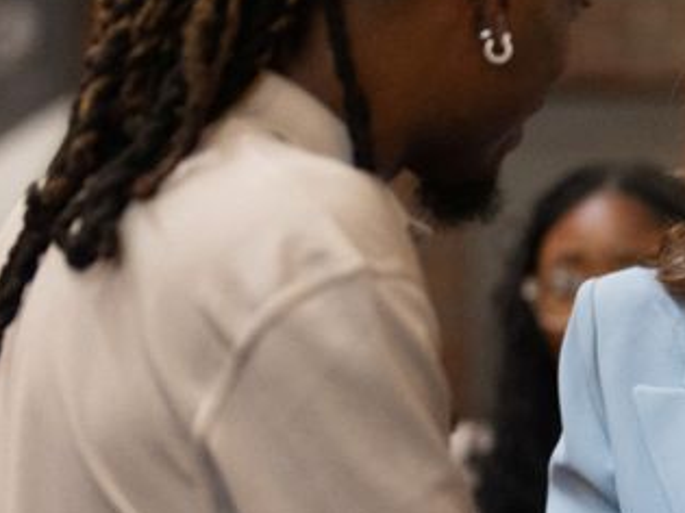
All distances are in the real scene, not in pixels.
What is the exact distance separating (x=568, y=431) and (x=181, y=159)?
2.80 feet

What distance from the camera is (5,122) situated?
6.69 metres

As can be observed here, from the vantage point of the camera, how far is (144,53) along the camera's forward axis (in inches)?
64.2

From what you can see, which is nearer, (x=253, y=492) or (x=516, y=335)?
(x=253, y=492)

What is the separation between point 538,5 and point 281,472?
1.34 feet

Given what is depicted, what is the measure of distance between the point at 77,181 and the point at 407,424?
1.11 feet

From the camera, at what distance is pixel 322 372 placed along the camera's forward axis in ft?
4.70

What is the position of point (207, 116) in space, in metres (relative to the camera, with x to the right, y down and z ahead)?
(-0.10, -0.10, 1.57)

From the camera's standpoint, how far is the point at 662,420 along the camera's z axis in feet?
7.27

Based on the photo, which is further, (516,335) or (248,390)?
(516,335)

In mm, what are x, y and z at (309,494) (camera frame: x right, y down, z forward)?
(-22, 158, 1442)

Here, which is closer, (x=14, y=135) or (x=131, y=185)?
(x=131, y=185)

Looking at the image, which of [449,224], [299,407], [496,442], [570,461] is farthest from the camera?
[496,442]

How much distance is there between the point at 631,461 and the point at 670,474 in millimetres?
50

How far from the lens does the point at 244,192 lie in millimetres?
1477

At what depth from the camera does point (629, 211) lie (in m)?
3.73

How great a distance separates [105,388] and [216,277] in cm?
12

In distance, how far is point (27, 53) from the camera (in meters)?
6.72

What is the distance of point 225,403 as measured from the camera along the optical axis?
1445 mm

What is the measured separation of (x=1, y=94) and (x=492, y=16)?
526 cm

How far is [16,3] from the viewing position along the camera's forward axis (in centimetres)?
672

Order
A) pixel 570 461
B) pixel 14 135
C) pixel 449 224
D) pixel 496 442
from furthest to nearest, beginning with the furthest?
1. pixel 14 135
2. pixel 496 442
3. pixel 570 461
4. pixel 449 224

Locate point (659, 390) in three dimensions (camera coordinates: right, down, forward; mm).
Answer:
(327, 138, 2236)
